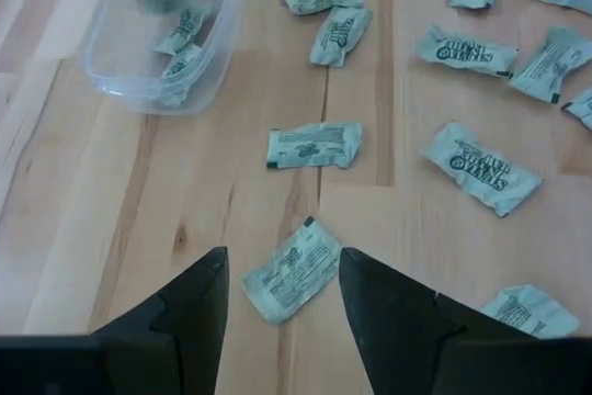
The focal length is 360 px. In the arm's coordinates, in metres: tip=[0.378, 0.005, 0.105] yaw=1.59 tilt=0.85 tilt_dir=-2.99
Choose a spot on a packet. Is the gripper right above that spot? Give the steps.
Packet: at (499, 182)
Where the gripper would land: (299, 317)
Gap right in the picture: about 0.117 m
Gap up in the picture: about 0.067 m
Picture right, in the arm's axes = (cos(yaw), sin(yaw)) = (cos(1.59), sin(1.59)) = (-0.019, 1.000)
Picture up, in the arm's axes = (-sin(yaw), cos(yaw)) = (-1.000, -0.019)
Move = gap right * picture right + gap up * picture up = 0.117 * (-0.019, 1.000) + 0.067 * (-1.000, -0.019) = (-0.069, 0.116) m
Target = tip + move = (0.378, 0.005) + (-0.069, 0.116) = (0.309, 0.121) m
Length of the move = sqrt((-0.069)^2 + 0.116^2) = 0.135 m
Lined up (within 0.02 m)? 0.135 >= 0.02, so no
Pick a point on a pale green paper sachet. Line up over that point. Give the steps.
Pale green paper sachet: at (455, 49)
Where the gripper would land: (299, 317)
Gap right in the picture: about 0.115 m
Gap up in the picture: about 0.162 m
Picture right, in the arm's axes = (cos(yaw), sin(yaw)) = (cos(1.59), sin(1.59)) = (-0.019, 1.000)
Picture up, in the arm's axes = (-sin(yaw), cos(yaw)) = (-1.000, -0.019)
Move = gap right * picture right + gap up * picture up = 0.115 * (-0.019, 1.000) + 0.162 * (-1.000, -0.019) = (-0.164, 0.112) m
Target = tip + move = (0.378, 0.005) + (-0.164, 0.112) = (0.214, 0.117) m
Length of the move = sqrt((-0.164)^2 + 0.112^2) = 0.199 m
Already lined up (within 0.02 m)? 0.199 >= 0.02, so no
